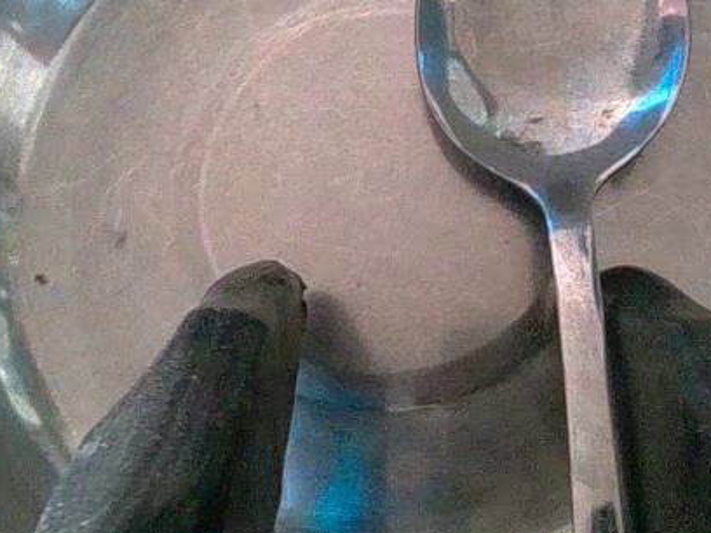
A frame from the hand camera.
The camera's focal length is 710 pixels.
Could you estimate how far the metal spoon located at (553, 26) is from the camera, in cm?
It's 10.1 cm away.
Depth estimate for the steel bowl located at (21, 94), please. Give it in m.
I'd estimate 0.128 m.
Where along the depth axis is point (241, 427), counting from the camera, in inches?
Its depth is about 2.7 in.
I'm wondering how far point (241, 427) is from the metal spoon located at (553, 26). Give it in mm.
Around 72 mm, point to point.
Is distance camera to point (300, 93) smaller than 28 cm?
yep
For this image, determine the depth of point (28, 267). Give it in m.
Depth: 0.126 m.
